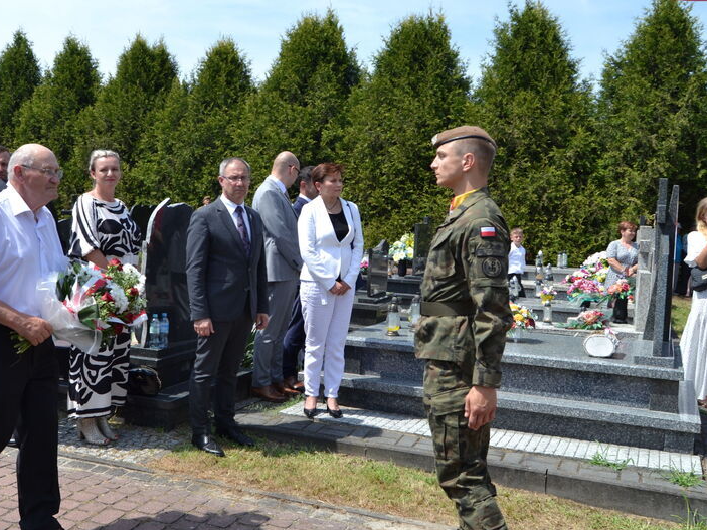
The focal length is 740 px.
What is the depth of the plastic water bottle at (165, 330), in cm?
665.6
